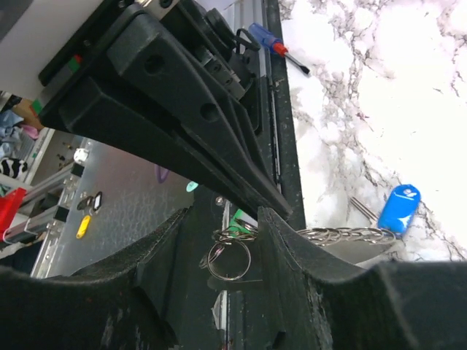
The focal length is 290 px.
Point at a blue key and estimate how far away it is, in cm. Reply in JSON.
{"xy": [399, 211], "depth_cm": 22.4}
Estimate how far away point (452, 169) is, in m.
0.227
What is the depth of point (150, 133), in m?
0.124
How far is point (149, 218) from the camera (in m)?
0.436
